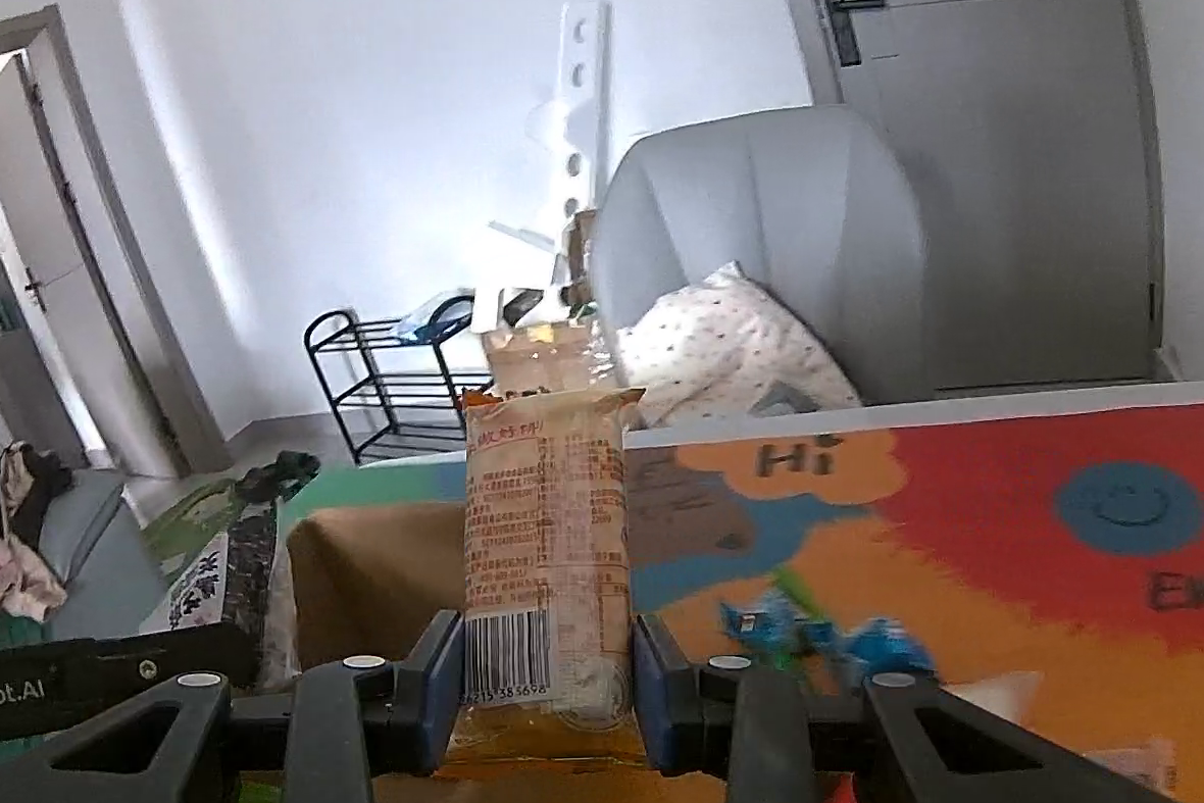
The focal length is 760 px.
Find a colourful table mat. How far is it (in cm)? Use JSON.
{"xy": [990, 549], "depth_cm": 34.1}
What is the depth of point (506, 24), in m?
1.778
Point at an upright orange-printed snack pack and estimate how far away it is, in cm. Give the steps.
Pixel: (546, 557)
Edges: (466, 575), (628, 576)
Apparent size = √((628 - 466)² + (576 - 575)²) = 162 px
True size ≈ 3.1 cm
Depth = focal length × true size / apparent size = 760 × 3.1 / 162 = 14.5 cm
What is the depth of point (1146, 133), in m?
1.259
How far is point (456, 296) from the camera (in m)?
2.061
